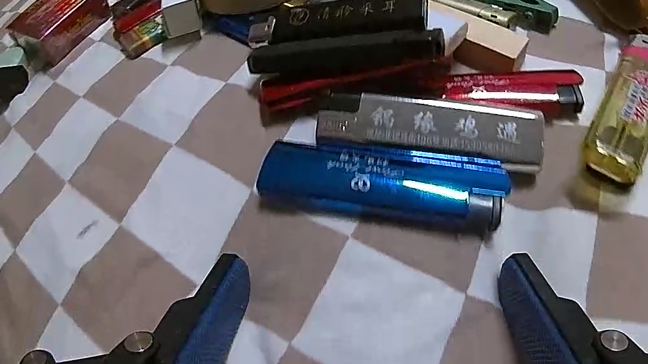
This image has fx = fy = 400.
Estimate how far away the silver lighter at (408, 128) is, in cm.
13.4
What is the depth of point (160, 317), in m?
0.097
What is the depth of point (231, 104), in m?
0.154
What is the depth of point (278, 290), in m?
0.105
